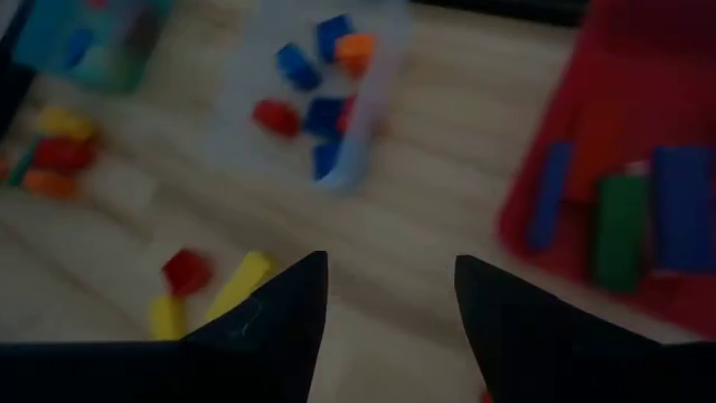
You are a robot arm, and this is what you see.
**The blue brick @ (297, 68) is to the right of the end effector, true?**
no

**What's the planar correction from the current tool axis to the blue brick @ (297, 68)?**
left: 69 millimeters / up: 54 millimeters

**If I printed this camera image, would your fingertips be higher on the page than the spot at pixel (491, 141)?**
no

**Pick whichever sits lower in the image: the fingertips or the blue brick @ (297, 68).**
the fingertips

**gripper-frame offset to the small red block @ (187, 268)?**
left: 168 millimeters / down: 113 millimeters / forward: 187 millimeters

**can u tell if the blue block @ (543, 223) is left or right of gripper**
right

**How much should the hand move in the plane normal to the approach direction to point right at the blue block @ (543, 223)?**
right: 105 millimeters / down: 38 millimeters

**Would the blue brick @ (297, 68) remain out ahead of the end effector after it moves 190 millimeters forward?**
yes

